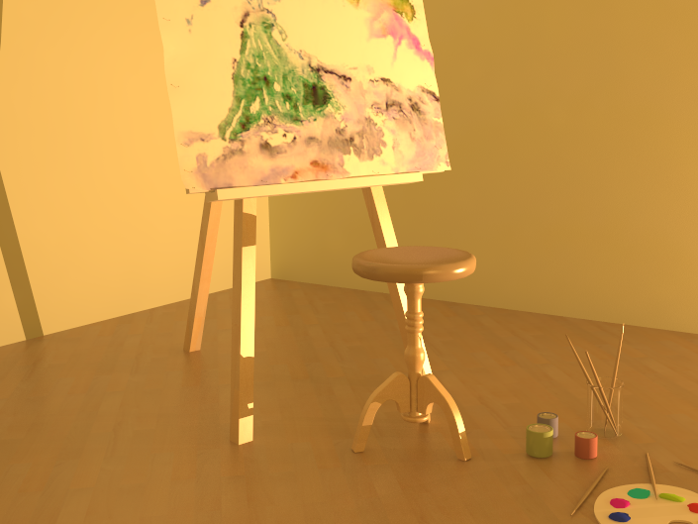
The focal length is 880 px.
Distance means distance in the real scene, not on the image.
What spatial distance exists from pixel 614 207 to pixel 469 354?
97cm

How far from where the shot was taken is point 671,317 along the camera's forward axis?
3.73 m

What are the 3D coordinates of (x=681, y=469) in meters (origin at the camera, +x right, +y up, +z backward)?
(0.88, -0.55, -2.35)

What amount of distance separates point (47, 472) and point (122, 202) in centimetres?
196

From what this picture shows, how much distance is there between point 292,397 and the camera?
2.97 metres

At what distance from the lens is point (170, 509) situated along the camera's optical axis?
216 cm

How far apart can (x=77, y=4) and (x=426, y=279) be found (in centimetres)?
239

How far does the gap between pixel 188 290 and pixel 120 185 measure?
0.70 m

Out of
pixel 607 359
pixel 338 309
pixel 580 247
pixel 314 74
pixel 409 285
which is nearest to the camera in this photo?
pixel 409 285

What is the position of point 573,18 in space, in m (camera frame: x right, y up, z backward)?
(0.97, 1.06, -3.78)

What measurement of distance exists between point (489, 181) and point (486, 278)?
0.47m

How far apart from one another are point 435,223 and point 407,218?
165mm

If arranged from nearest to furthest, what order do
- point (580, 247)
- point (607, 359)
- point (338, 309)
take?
point (607, 359)
point (580, 247)
point (338, 309)

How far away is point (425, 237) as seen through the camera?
14.4ft

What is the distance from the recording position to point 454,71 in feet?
13.6

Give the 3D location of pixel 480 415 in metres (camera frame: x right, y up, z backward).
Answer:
(0.41, -0.48, -2.77)

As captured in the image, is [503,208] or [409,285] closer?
[409,285]

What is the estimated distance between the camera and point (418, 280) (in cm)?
230

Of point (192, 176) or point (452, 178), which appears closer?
point (192, 176)

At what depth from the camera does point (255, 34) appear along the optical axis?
263 cm

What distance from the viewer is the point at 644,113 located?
144 inches

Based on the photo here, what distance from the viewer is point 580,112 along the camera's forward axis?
12.5ft

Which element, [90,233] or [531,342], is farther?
[90,233]
